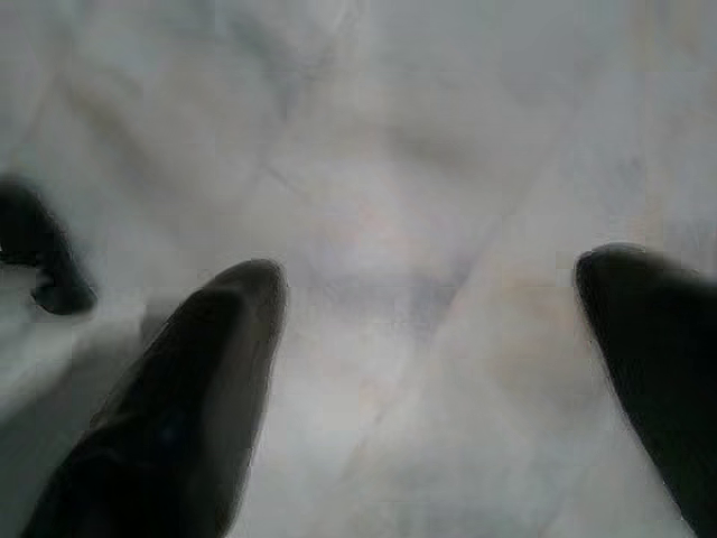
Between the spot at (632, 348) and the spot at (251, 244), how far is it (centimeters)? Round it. About 55cm.
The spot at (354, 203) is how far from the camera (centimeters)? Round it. It's about 60cm away.
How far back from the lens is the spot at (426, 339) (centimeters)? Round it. Around 63cm.
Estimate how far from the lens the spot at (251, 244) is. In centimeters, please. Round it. Around 60cm.
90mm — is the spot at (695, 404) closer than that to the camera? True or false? True.
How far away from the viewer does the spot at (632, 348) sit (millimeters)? I'd say 80mm.
